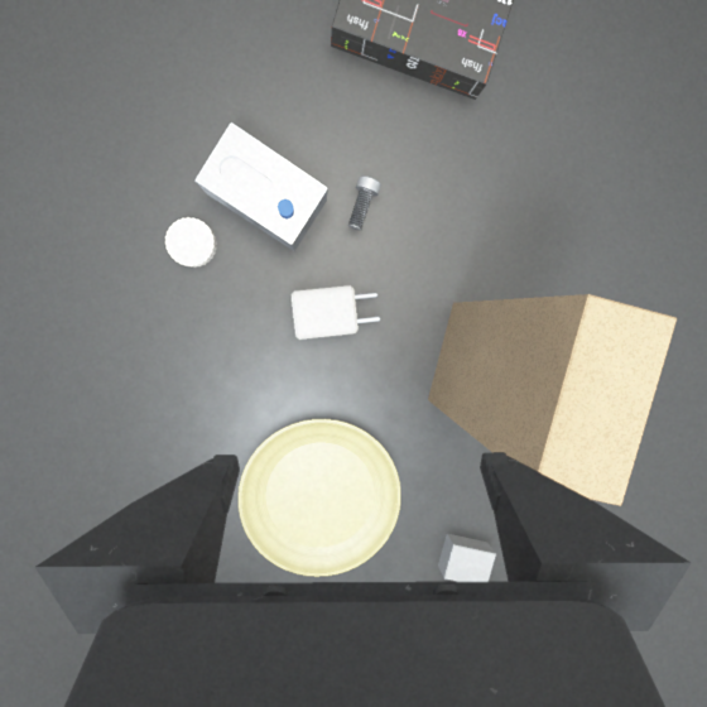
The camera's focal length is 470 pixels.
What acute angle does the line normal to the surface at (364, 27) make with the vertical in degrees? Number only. 0
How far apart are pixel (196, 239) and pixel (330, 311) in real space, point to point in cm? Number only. 11.6
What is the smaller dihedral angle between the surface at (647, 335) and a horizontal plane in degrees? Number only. 0
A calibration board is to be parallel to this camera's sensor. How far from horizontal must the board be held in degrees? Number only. 7
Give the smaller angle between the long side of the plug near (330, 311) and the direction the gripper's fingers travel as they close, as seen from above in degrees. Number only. 5
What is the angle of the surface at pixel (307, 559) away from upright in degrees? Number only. 71
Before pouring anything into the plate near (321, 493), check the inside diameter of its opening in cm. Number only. 12.8
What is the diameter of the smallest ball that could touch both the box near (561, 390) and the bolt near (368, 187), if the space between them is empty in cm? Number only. 9.6
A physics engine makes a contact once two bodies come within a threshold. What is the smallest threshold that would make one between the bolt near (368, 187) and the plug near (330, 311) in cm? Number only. 4.5
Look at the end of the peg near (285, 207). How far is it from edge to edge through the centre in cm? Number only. 1.2
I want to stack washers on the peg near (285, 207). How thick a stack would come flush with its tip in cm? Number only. 1.3
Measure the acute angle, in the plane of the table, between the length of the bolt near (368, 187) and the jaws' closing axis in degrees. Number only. 71
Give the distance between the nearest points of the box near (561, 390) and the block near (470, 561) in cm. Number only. 10.9
